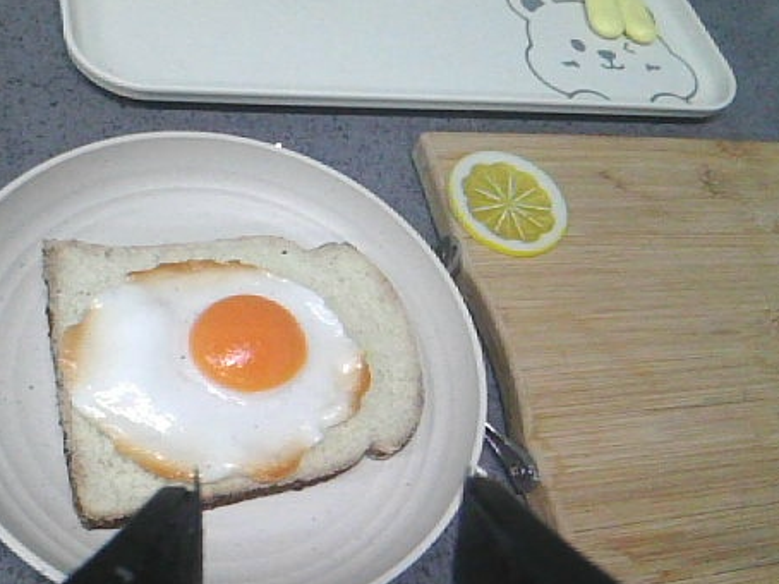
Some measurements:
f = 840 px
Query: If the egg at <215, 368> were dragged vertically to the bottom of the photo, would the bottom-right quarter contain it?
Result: no
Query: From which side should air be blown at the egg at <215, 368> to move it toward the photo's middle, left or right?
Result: left
